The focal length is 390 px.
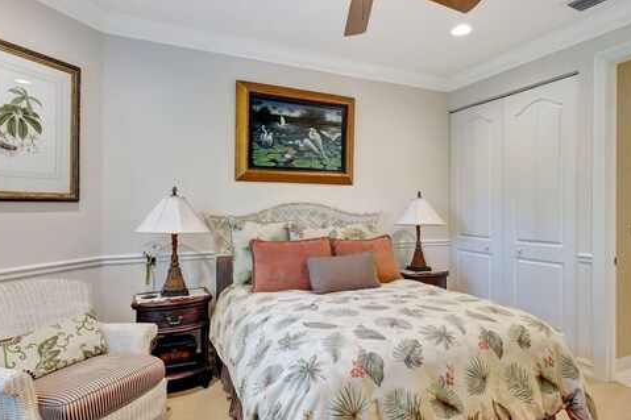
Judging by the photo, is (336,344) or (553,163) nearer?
(336,344)

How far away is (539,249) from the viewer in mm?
3428

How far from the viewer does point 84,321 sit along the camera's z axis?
2.46m

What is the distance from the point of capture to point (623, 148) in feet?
10.2

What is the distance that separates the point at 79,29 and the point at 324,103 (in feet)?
6.77

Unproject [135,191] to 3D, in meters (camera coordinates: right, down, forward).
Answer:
(-1.45, -0.16, 3.24)

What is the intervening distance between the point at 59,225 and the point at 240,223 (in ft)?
4.15

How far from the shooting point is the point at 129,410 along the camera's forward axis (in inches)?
86.2

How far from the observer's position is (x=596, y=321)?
2950 millimetres

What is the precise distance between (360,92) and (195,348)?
2.86 m

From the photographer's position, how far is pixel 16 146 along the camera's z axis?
2.60 metres

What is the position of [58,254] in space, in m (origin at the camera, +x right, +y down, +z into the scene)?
(-1.79, 0.31, 2.86)

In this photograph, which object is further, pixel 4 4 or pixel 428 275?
pixel 428 275

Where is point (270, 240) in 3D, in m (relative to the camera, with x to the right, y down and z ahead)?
(-0.36, 0.24, 3.21)

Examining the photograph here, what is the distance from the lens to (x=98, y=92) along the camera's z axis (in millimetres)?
3109

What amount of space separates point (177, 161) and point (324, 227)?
146 cm

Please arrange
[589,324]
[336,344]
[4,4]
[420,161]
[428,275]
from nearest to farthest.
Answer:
[336,344], [4,4], [589,324], [428,275], [420,161]

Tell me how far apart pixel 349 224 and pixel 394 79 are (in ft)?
5.57

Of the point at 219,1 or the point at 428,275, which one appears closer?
the point at 219,1

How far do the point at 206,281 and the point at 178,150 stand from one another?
1.15 meters

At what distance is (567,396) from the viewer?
199 centimetres

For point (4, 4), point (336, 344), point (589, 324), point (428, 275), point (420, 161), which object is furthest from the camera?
point (420, 161)

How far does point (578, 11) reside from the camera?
2780mm
